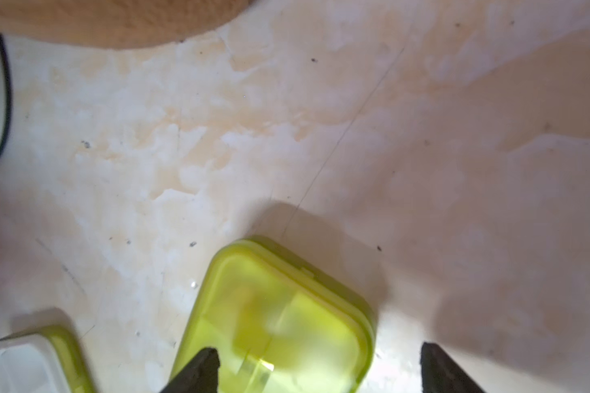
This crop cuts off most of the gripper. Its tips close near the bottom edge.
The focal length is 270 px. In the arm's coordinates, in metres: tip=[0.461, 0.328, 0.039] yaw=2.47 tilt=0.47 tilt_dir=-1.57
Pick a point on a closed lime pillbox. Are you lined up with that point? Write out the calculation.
Closed lime pillbox: pixel (277, 313)
Where the gripper would land: (316, 369)
Offset right in the picture: about -0.014 m
Offset up in the picture: about 0.018 m
Picture right, in the arm's axes = (cos(yaw), sin(yaw)) = (cos(2.47), sin(2.47)) = (-0.783, 0.622)
Picture up, in the arm's axes = (-sin(yaw), cos(yaw)) = (-0.622, -0.783)
Move = offset right * picture right + offset up * picture up = -0.014 * (-0.783, 0.622) + 0.018 * (-0.622, -0.783) = (0.000, -0.023) m
Target = tip + move = (0.461, 0.328) + (0.000, -0.023) = (0.461, 0.305) m
Distance to move = sqrt(0.000^2 + (-0.023)^2) = 0.023 m
Lined up (within 0.02 m)? 0.023 >= 0.02, so no
